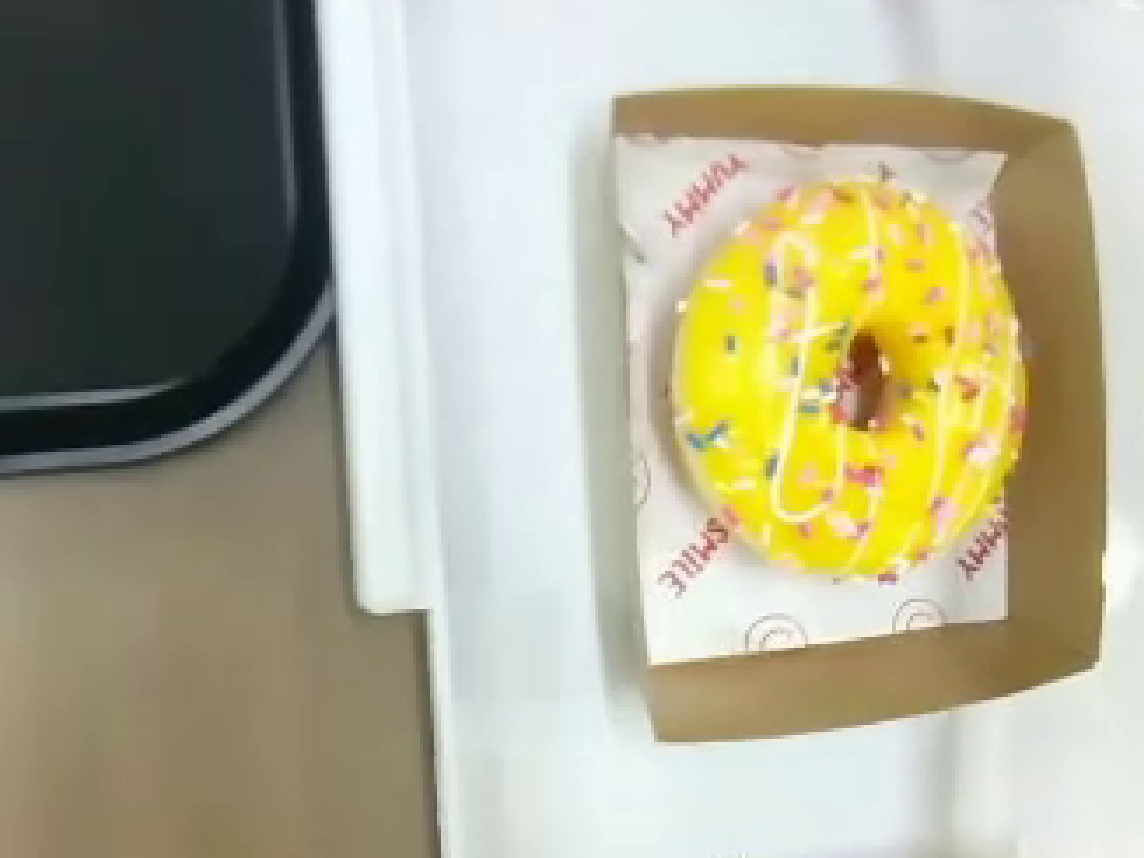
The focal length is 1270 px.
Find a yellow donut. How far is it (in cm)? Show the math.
Pixel: (848, 281)
Opposite edges: (848, 183), (848, 576)
Size in pixels = 576 - 183 = 393 px
Real size ~ 9.0 cm
Depth = focal length * real size / size in pixels = 1270 * 9.0 / 393 = 29.1 cm
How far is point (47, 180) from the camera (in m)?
0.270
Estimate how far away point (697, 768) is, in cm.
30.8
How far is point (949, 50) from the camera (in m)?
0.314
